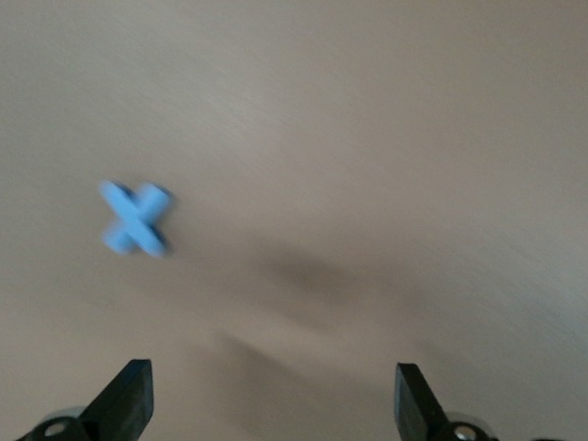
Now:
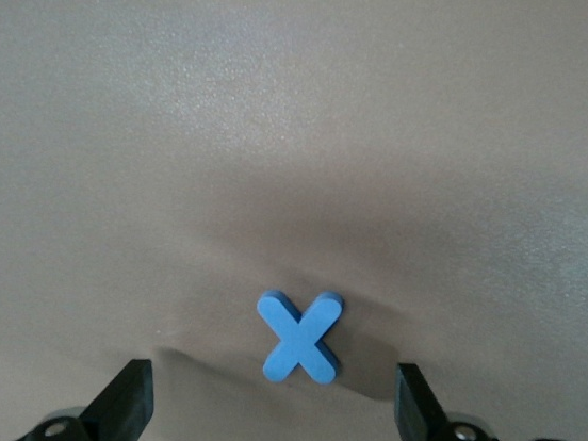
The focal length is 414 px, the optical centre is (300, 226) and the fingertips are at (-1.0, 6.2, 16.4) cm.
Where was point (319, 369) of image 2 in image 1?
[151, 244]
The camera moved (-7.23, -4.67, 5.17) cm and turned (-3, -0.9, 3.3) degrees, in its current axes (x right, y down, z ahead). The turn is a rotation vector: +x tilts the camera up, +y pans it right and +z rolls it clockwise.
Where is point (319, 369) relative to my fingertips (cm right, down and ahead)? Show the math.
Match in image 1: (151, 244)
Lens distortion: small
Without the rotation = (151, 244) rotated by (3, 0.9, -3.3) degrees = (159, 231)
Parallax in x = 159 - 319 = -160 px
Pixels from centre = 159 - 300 = -141 px
Depth = (focal length * move right - pixels from centre * move ahead) / parallax = (414 * (-7.23) - (-141) * 5.17) / (-160) = (-2993.22 - (-728.97)) / (-160) = -2264.25 / (-160) = 14.2 cm
Right of the camera = (x - centre x) * depth / focal length = (319 - 300) * 14.2 / 414 = 0.7 cm
Down from the camera = (y - centre y) * depth / focal length = (369 - 226) * 14.2 / 414 = 4.9 cm
From the fingertips = (right, down, depth) - fingertips = (0.7, 4.9, 14.2) - (-1.0, 6.2, 16.4) = (1.7, -1.3, -2.2) cm
Between the fingers? maybe
